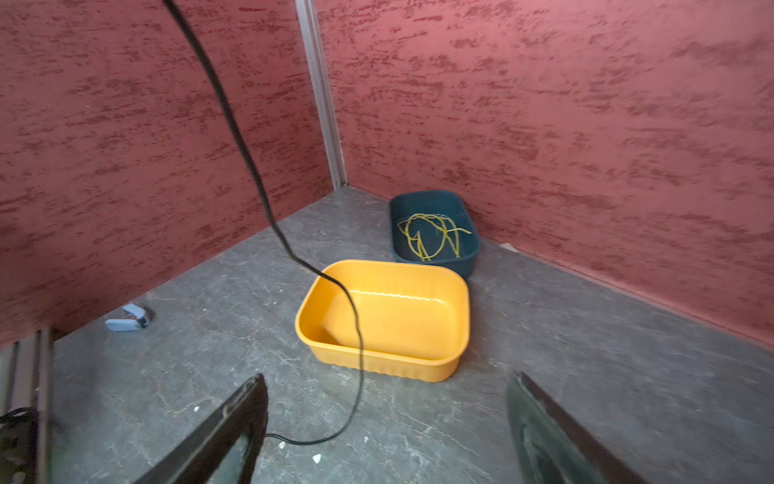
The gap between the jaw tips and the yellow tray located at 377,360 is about 0.27 m.
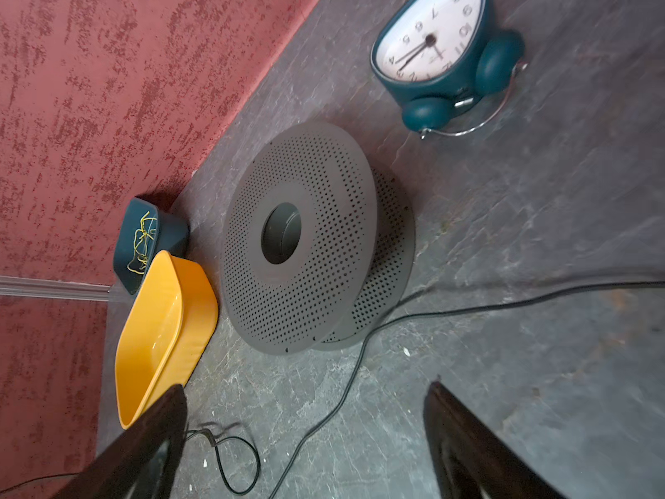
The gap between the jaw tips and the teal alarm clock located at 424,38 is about 0.24 m.
